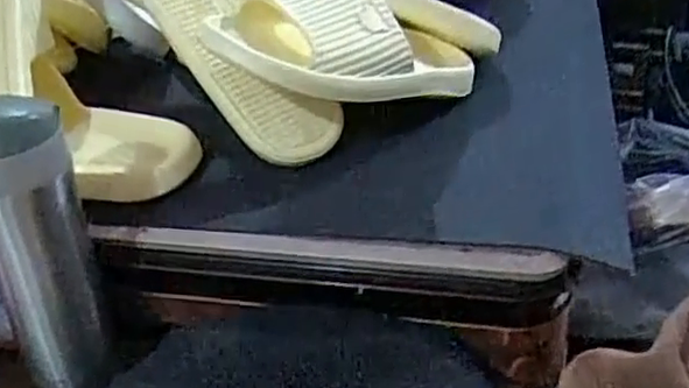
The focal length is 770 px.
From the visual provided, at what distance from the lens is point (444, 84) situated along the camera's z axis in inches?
22.93

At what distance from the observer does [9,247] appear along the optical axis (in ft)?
1.551

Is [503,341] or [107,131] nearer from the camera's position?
[503,341]

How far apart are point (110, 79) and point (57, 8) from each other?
0.273ft

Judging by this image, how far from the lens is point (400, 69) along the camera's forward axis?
542 mm

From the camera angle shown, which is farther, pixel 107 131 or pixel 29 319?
pixel 107 131

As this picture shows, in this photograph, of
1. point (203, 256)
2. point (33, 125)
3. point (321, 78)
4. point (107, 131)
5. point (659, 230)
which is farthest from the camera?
point (659, 230)

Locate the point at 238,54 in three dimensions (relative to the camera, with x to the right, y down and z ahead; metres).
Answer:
(-0.068, -0.089, 0.482)

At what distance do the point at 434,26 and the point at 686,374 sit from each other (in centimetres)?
40.1

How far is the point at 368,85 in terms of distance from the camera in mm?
518

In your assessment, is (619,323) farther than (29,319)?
Yes

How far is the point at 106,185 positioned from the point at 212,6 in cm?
15.7

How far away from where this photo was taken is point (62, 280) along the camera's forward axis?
20.16 inches

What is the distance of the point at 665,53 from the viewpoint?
1.111 metres

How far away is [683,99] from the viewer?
1.065 meters

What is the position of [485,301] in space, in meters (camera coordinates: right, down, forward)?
(0.092, 0.070, 0.507)

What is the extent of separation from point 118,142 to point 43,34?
111 mm

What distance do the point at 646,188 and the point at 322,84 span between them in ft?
1.327

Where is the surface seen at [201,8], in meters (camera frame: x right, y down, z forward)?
(-0.109, -0.141, 0.572)

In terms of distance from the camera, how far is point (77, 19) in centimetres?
67.0

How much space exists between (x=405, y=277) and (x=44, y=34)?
35.8 centimetres

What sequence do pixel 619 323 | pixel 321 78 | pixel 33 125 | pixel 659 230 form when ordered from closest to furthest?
pixel 33 125 < pixel 321 78 < pixel 659 230 < pixel 619 323

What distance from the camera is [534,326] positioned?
51.3 centimetres
